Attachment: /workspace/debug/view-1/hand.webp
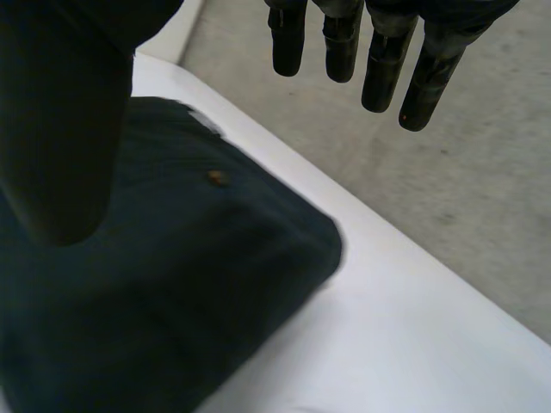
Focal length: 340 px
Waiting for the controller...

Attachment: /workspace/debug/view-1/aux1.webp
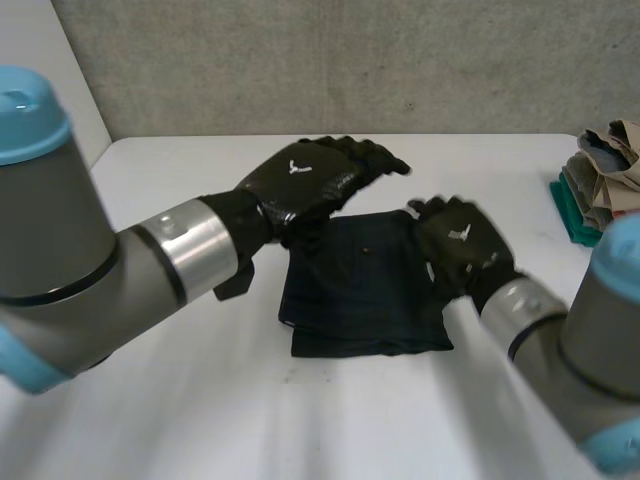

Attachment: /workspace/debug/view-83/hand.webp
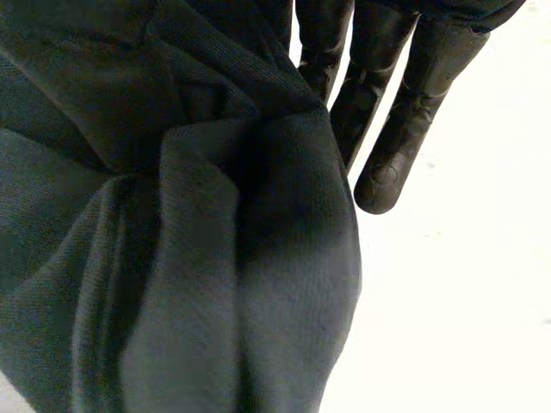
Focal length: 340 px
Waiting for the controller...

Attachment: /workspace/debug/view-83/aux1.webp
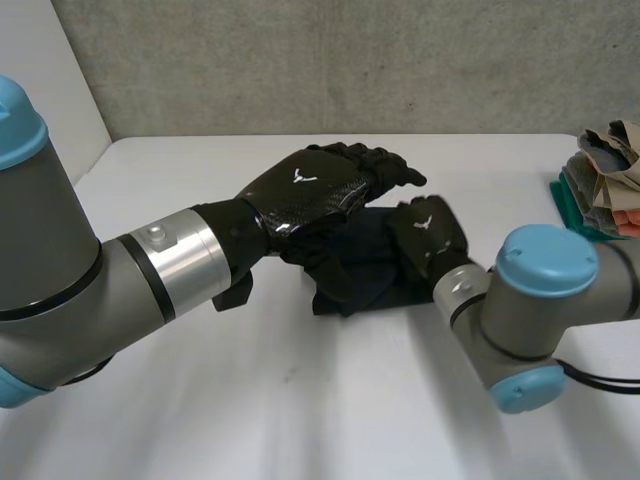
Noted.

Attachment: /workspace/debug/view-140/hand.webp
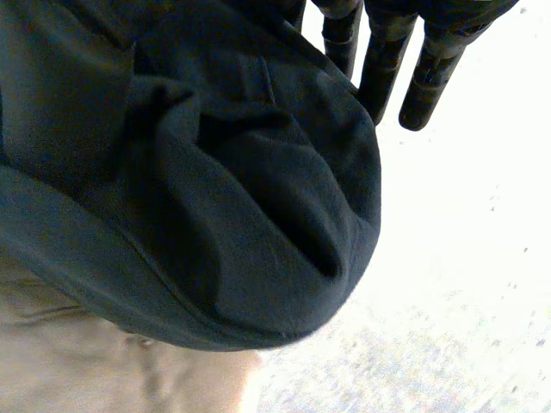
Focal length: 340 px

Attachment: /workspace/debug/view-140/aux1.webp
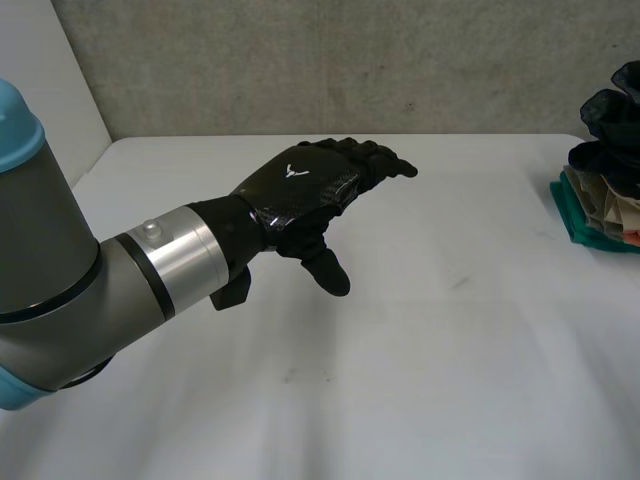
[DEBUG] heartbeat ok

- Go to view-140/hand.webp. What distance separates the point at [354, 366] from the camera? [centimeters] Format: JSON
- {"answer_cm": 61.4}
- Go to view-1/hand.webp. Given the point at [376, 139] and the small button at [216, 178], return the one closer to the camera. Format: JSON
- {"answer": "small button at [216, 178]"}
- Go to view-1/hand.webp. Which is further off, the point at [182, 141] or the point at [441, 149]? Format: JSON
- {"answer": "point at [441, 149]"}
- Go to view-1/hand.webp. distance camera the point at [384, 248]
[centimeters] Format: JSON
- {"answer_cm": 52.5}
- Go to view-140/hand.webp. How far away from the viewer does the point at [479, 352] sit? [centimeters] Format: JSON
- {"answer_cm": 62.4}
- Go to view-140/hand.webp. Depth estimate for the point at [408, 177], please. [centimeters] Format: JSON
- {"answer_cm": 60.6}
